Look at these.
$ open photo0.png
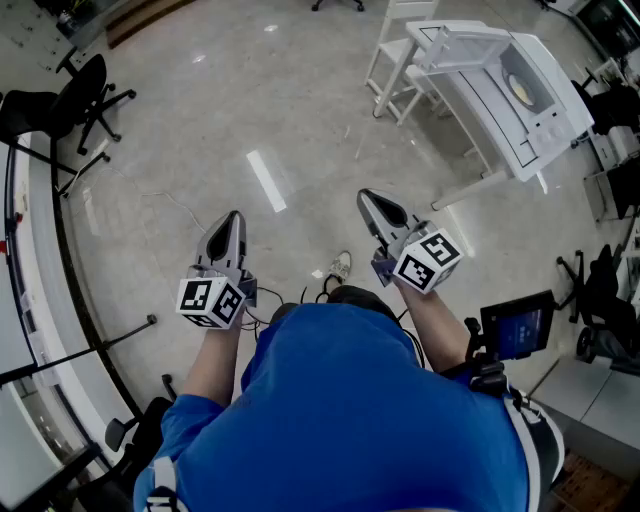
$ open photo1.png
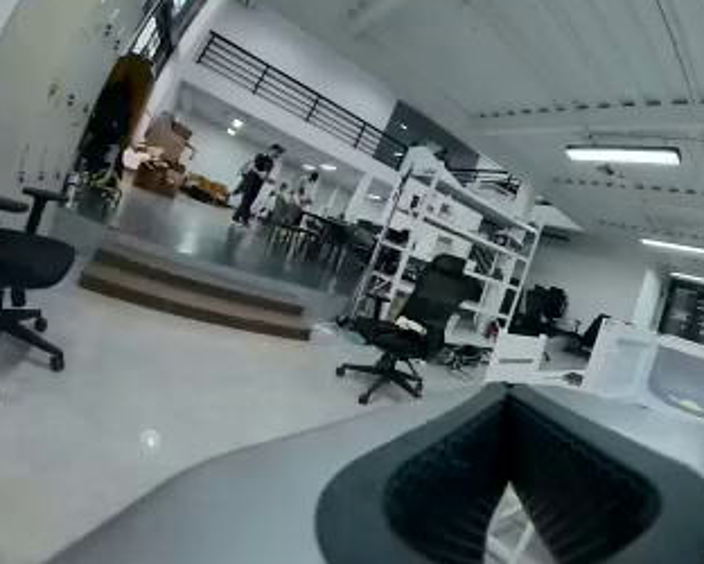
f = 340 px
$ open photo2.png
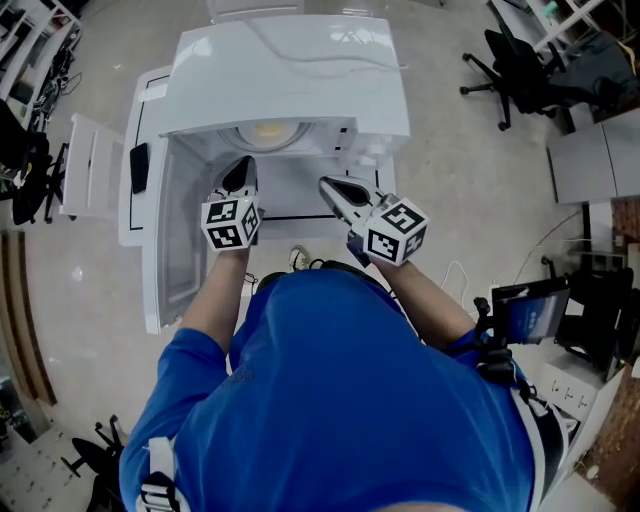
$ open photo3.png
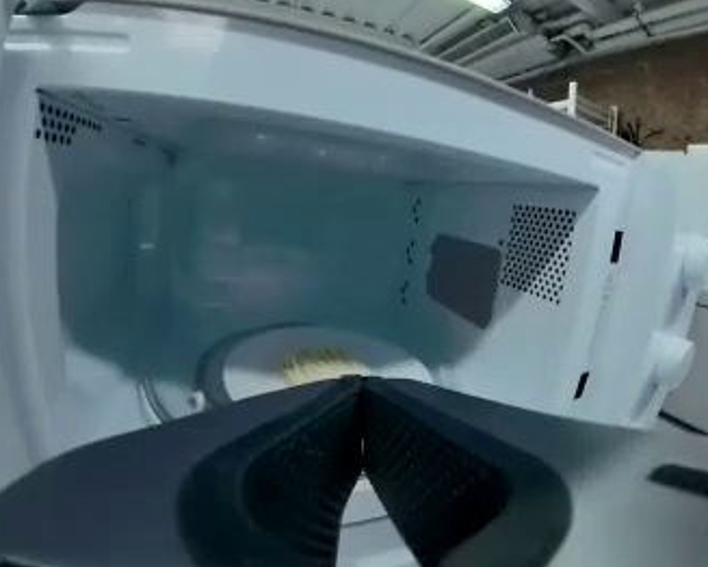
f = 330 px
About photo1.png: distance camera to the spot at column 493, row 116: 11.6 feet
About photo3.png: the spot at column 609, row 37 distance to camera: 5.8 feet
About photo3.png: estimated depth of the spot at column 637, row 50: 5.5 feet
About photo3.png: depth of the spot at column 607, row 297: 0.6 feet
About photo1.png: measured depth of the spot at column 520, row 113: 10.5 feet
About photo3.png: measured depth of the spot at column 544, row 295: 0.7 feet
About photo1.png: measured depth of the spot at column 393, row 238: 12.4 feet
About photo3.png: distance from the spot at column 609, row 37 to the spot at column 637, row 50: 0.8 feet
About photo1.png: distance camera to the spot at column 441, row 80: 10.9 feet
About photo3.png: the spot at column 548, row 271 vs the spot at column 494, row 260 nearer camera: The spot at column 548, row 271
